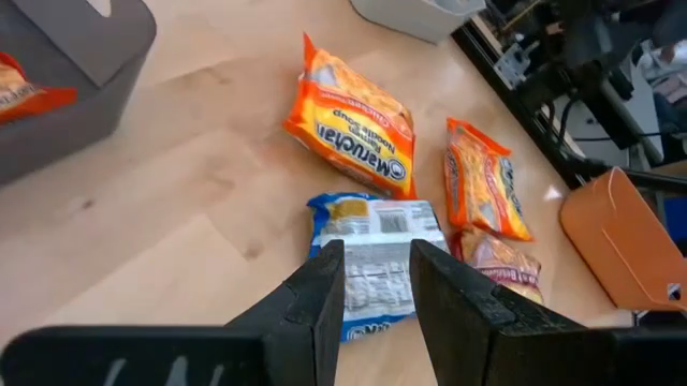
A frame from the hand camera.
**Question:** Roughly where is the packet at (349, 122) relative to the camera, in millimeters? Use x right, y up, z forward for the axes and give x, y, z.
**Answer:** [3, 62, 295]

